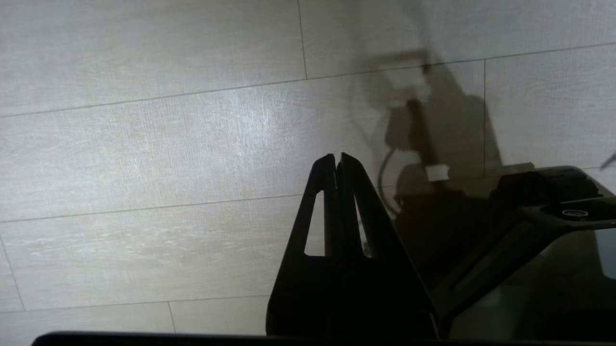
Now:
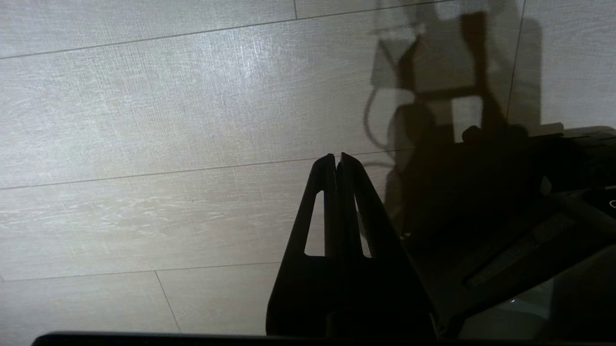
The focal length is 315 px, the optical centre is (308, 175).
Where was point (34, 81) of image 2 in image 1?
[94, 126]
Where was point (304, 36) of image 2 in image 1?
[312, 92]
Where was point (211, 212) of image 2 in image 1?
[226, 241]
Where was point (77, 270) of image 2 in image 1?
[95, 300]
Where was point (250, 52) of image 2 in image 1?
[269, 103]
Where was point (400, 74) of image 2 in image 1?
[390, 121]
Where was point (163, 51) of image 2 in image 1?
[200, 102]
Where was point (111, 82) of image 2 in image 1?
[155, 126]
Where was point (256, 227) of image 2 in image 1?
[266, 257]
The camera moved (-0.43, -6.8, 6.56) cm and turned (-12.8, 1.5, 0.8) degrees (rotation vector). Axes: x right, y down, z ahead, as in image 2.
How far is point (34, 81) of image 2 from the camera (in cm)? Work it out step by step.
Same point in image 1: (94, 126)
Lens distortion: small
Without the rotation = (94, 126) rotated by (12.8, -1.5, -0.8) degrees = (66, 52)
Parallax in x = 66 - 34 = 32 px
Pixels from centre = 66 - 308 = -242 px
Depth = (focal length * move right - pixels from centre * move ahead) / parallax = (315 * (-0.43) - (-242) * 6.56) / 32 = (-135.45 - (-1587.52)) / 32 = 1452.07 / 32 = 45.4 cm
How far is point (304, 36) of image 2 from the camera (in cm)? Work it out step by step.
Same point in image 1: (312, 92)
Lens distortion: small
Without the rotation = (312, 92) rotated by (12.8, -1.5, -0.8) degrees = (302, 11)
Parallax in y = 11 - 36 = -25 px
Pixels from centre = 11 - 175 = -164 px
Depth = (focal length * move down - pixels from centre * move ahead) / parallax = (315 * (-6.8) - (-164) * 6.56) / (-25) = (-2142 - (-1075.84)) / (-25) = -1066.16 / (-25) = 42.6 cm
